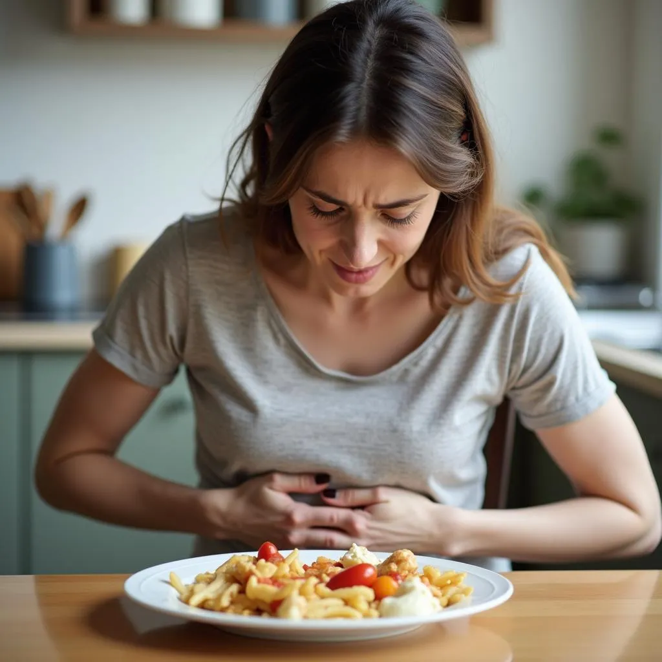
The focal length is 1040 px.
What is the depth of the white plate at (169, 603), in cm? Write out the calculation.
Opposite edges: (124, 593), (510, 598)
Actual size ≈ 30.9 cm
Apparent size = sqrt((510 - 124)^2 + (598 - 593)^2) = 386 px
Distance from the camera = focal length * actual size / apparent size = 1040 * 30.9 / 386 = 83.3 cm
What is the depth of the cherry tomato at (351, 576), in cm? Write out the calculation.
Opposite edges: (327, 583), (376, 578)
Actual size ≈ 4.1 cm
Apparent size = sqrt((376 - 327)^2 + (583 - 578)^2) = 49 px
Distance from the camera = focal length * actual size / apparent size = 1040 * 4.1 / 49 = 87.0 cm
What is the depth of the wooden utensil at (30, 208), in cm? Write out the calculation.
Opposite edges: (22, 184), (40, 238)
Actual size ≈ 15.9 cm
Apparent size = sqrt((40 - 22)^2 + (238 - 184)^2) = 57 px
Distance from the camera = focal length * actual size / apparent size = 1040 * 15.9 / 57 = 290.1 cm
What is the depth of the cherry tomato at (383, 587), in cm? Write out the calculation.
Opposite edges: (372, 587), (398, 587)
Actual size ≈ 2.1 cm
Apparent size = 398 - 372 = 26 px
Distance from the camera = focal length * actual size / apparent size = 1040 * 2.1 / 26 = 84.0 cm
